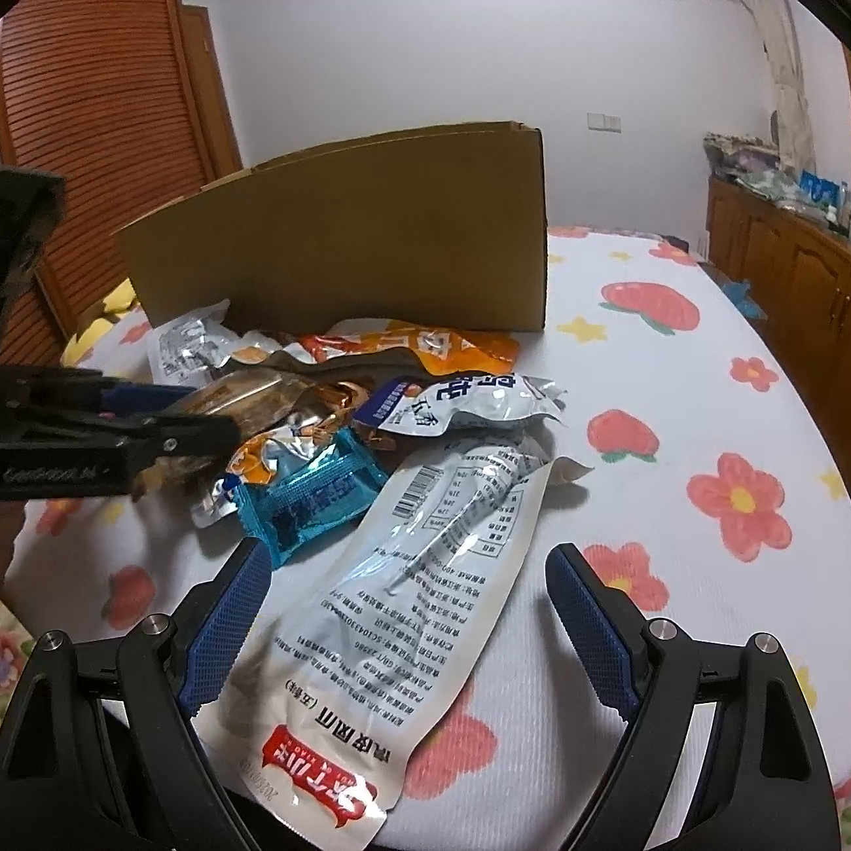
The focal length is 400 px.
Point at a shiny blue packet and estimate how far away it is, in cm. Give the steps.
Pixel: (286, 512)
Edge pixels: (246, 533), (370, 453)
Apparent span = √((370 - 246)² + (533 - 453)²) = 148 px
True span ≈ 6.0 cm
Distance from the camera = focal length · true span / apparent span = 400 · 6.0 / 148 = 16.2 cm
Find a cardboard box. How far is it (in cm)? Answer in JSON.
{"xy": [424, 226], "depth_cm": 19.5}
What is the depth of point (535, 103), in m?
1.346
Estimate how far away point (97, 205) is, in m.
0.652
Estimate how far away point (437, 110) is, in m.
1.476
